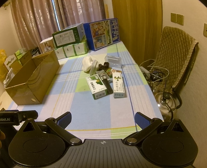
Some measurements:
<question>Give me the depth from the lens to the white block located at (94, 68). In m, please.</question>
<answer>About 0.449 m</answer>
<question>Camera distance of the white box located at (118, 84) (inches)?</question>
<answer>About 14.4 in</answer>
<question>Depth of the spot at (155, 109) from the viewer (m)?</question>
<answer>About 0.292 m</answer>
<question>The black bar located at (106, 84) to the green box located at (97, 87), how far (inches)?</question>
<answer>About 1.7 in</answer>
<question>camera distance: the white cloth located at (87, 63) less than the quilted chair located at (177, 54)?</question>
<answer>Yes</answer>
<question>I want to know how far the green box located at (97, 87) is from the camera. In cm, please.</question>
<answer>About 36.7 cm</answer>
